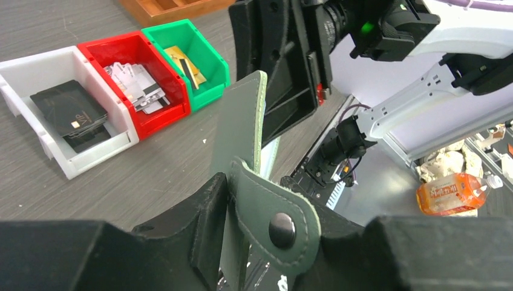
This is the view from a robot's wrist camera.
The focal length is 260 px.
The white bin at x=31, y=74 sits 43.9 cm from the gripper's fingertips.
